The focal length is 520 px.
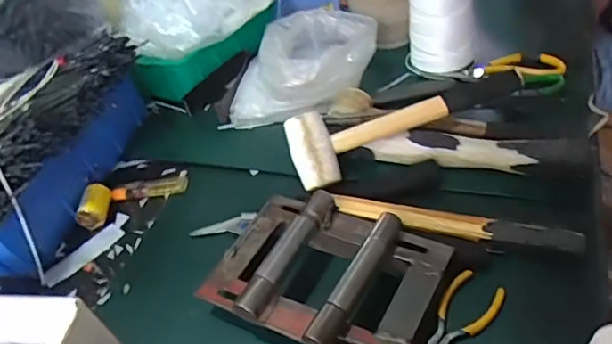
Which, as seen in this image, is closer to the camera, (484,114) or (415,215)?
(415,215)

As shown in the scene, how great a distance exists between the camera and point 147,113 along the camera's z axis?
766 mm

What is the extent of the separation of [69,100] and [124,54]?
0.105 meters

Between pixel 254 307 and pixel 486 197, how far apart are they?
0.261 m

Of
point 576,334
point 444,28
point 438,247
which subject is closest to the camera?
point 576,334

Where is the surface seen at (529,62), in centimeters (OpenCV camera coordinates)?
(29.7, -14.5, 67.1)

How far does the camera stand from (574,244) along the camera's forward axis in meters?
0.429

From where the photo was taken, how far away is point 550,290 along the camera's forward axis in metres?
0.422

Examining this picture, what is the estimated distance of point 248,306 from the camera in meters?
0.426

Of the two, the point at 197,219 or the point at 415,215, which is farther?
the point at 197,219

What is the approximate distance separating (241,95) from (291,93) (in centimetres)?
12.7

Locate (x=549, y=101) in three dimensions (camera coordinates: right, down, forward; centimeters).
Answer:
(29.3, -8.5, 60.5)

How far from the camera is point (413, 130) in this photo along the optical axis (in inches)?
22.31

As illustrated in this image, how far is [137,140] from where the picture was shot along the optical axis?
70.3 cm

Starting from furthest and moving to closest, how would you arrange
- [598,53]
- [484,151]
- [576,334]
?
1. [598,53]
2. [484,151]
3. [576,334]

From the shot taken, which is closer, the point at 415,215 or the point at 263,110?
the point at 415,215

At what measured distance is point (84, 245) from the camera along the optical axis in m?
0.603

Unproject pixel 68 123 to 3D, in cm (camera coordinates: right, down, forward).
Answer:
(-24.4, -4.9, 58.4)

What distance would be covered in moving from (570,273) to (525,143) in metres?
0.148

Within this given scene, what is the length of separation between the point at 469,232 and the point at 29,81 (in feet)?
1.745

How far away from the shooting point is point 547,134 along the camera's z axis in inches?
22.85

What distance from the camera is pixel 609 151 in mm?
1017

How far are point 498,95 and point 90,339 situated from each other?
47.6cm
